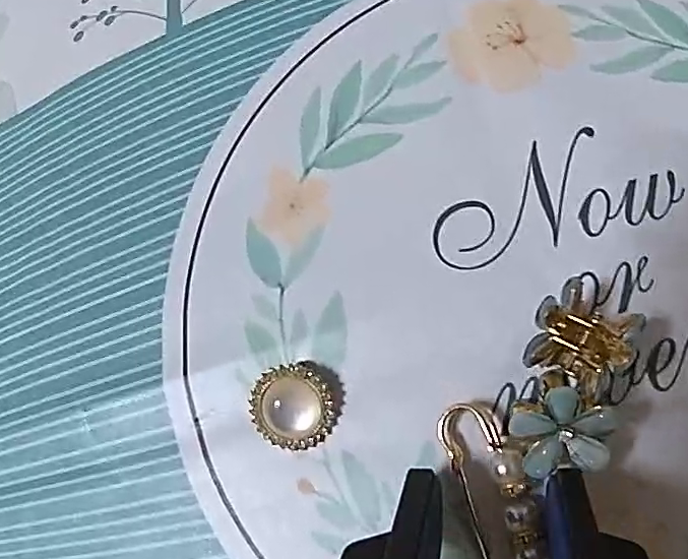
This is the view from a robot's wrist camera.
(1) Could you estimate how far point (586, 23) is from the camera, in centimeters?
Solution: 14.7 centimeters
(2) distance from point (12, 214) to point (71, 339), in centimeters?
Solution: 5.6 centimeters
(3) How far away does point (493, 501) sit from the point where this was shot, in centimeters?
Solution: 12.4 centimeters
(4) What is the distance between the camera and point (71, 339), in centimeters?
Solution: 16.9 centimeters
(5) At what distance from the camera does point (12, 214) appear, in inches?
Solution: 7.5 inches
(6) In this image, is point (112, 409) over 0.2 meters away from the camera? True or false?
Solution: false
